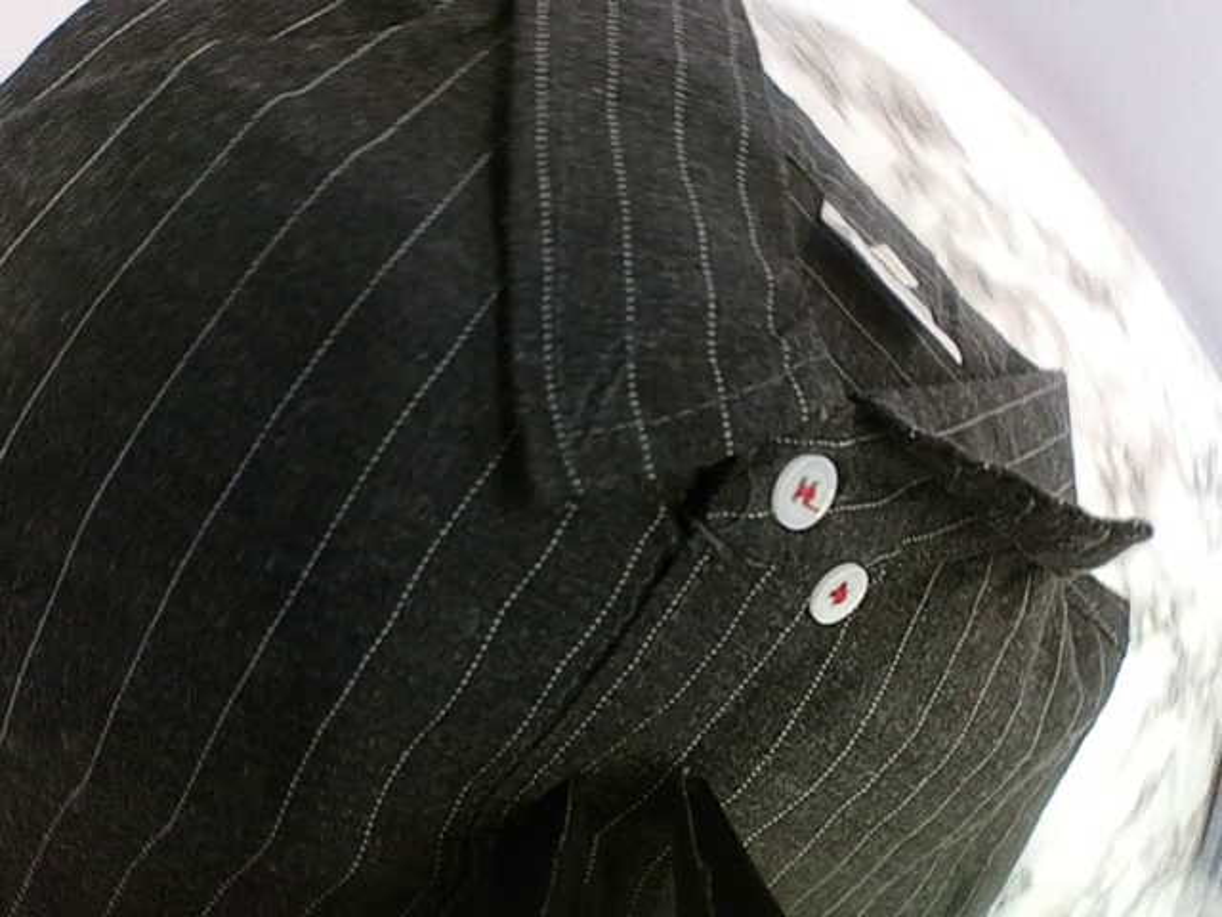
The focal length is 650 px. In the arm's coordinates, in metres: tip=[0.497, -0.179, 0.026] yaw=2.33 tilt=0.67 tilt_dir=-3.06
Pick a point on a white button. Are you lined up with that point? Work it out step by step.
White button: at (842, 591)
Going straight down, the gripper lands at: (618, 797)
Error right in the image ≈ 0.049 m
Error up in the image ≈ 0.031 m
Image right, in the arm's axes = (cos(yaw), sin(yaw)) = (cos(2.33), sin(2.33)) = (-0.688, 0.725)
Image up, in the arm's axes = (-sin(yaw), cos(yaw)) = (-0.725, -0.688)
Move = error right × image right + error up × image up = 0.049 × (-0.688, 0.725) + 0.031 × (-0.725, -0.688) = (-0.056, 0.014) m
New position = tip + move = (0.497, -0.179) + (-0.056, 0.014) = (0.441, -0.165) m
Distance to move = √((-0.056)² + 0.014²) = 0.058 m
Lined up (within 0.02 m)? 0.058 ≥ 0.02, so no
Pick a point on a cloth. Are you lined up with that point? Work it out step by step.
Cloth: at (430, 333)
Going straight down, the gripper lands at: (618, 797)
Error right in the image ≈ -0.030 m
Error up in the image ≈ 0.071 m
Image right, in the arm's axes = (cos(yaw), sin(yaw)) = (cos(2.33), sin(2.33)) = (-0.688, 0.725)
Image up, in the arm's axes = (-sin(yaw), cos(yaw)) = (-0.725, -0.688)
Move = error right × image right + error up × image up = -0.030 × (-0.688, 0.725) + 0.071 × (-0.725, -0.688) = (-0.031, -0.071) m
New position = tip + move = (0.497, -0.179) + (-0.031, -0.071) = (0.466, -0.250) m
Distance to move = √((-0.031)² + (-0.071)²) = 0.077 m
Lined up (within 0.02 m)? 0.077 ≥ 0.02, so no
